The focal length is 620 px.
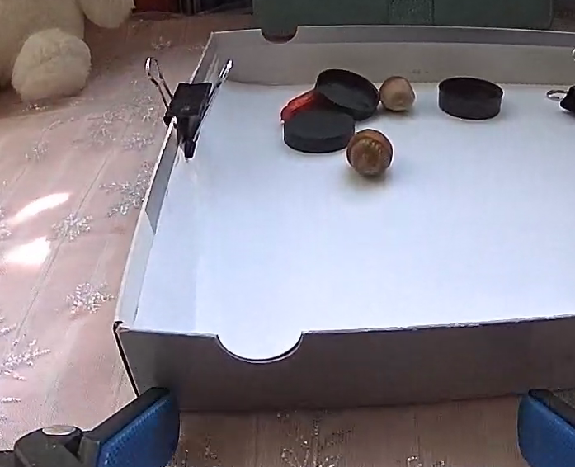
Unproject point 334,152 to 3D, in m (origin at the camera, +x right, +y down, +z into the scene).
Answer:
(0.021, -0.037, 0.279)

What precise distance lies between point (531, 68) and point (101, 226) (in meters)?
0.245

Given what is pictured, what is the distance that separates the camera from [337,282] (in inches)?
8.35

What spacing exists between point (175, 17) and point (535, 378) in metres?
0.391

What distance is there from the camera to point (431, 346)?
0.147 m

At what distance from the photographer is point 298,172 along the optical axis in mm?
267

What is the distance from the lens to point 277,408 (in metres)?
0.169

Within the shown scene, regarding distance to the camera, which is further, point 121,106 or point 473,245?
point 121,106

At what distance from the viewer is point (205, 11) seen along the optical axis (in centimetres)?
46.4

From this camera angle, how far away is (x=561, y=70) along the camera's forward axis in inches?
12.64

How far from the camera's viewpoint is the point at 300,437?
6.45 inches

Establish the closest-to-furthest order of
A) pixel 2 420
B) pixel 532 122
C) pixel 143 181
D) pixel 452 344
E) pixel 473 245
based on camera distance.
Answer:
pixel 452 344 < pixel 2 420 < pixel 473 245 < pixel 143 181 < pixel 532 122

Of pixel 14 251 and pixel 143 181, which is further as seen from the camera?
pixel 143 181

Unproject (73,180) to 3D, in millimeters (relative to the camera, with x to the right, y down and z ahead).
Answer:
(-100, -25, 275)

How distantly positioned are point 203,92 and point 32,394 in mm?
144

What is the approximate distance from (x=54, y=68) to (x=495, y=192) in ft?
0.837

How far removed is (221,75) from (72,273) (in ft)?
0.504

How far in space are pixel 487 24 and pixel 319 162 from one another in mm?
219

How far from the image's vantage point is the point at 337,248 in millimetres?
227

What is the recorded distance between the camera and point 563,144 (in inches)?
11.09

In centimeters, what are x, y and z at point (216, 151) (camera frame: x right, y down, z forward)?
(-3.3, -3.8, 28.2)

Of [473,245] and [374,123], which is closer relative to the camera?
[473,245]

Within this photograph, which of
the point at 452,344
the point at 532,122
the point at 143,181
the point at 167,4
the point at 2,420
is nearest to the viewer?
the point at 452,344
